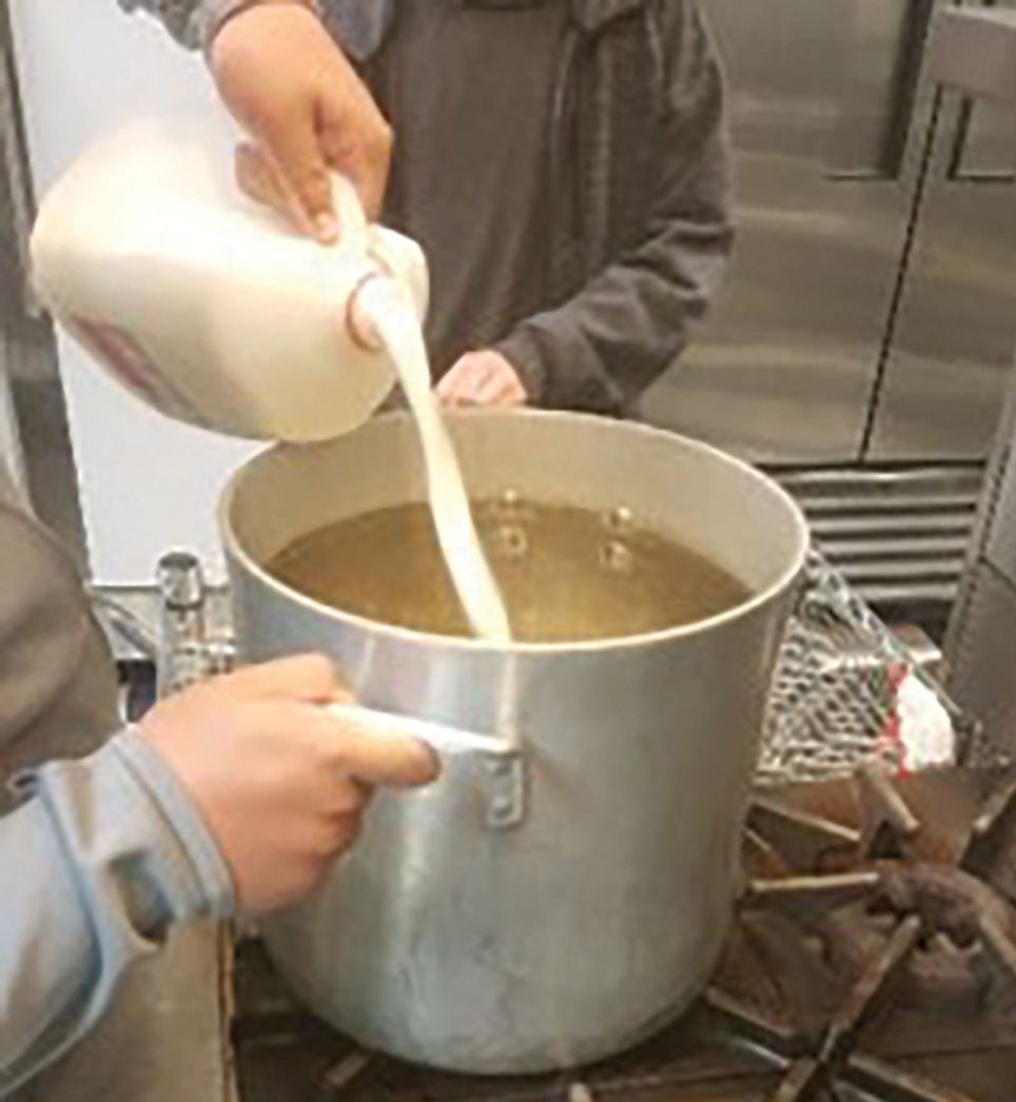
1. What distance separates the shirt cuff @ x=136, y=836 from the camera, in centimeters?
114.4cm
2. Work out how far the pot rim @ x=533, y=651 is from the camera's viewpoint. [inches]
45.7in
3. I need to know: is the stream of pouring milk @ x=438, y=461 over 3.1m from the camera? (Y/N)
N
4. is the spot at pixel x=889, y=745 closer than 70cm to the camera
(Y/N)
N
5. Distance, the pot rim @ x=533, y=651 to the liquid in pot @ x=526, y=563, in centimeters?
31.6cm
